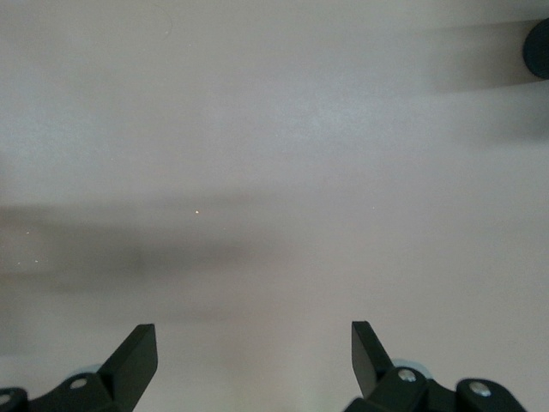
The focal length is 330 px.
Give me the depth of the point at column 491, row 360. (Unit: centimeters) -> 62.4 cm
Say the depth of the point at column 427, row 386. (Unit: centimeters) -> 10.3 cm
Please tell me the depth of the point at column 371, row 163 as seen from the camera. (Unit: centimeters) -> 57.2 cm
